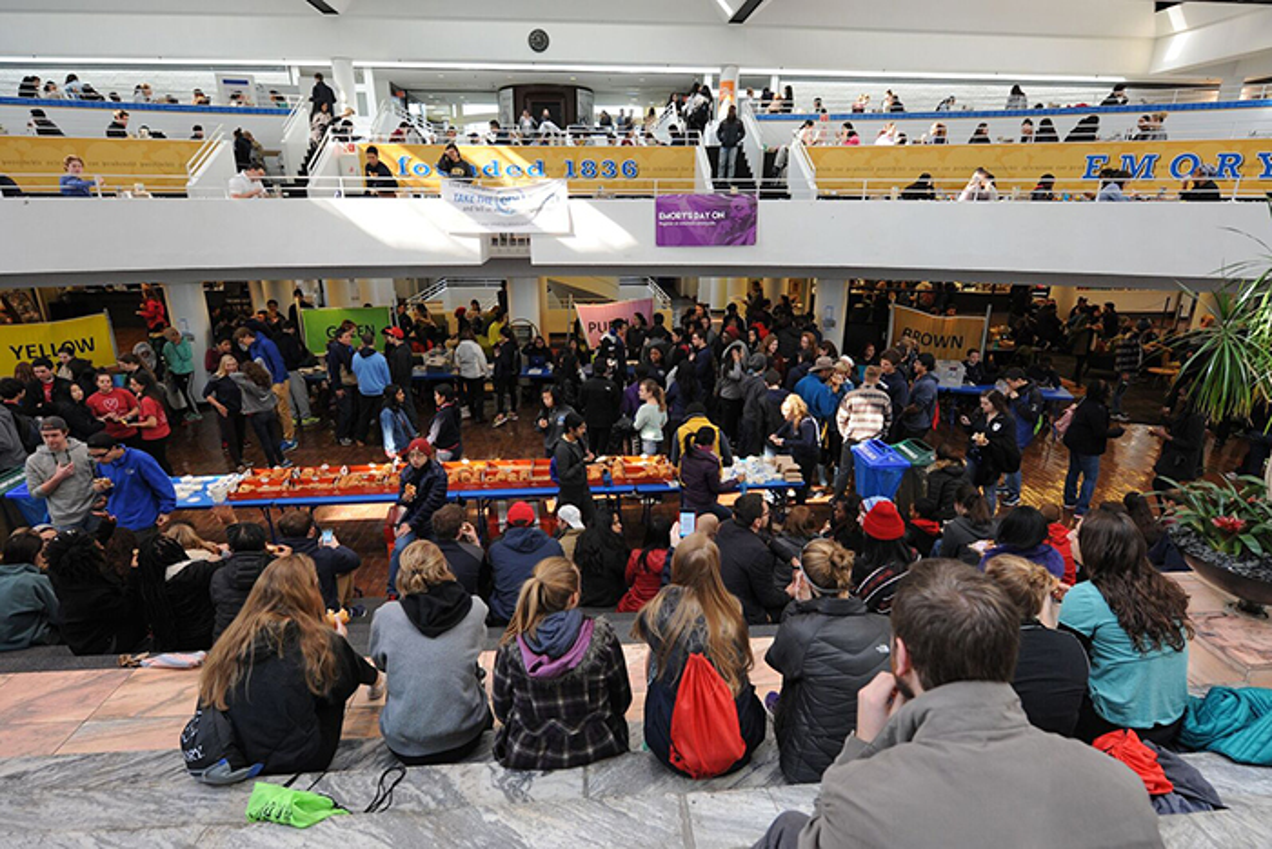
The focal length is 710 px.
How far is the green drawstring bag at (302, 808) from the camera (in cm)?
252.1
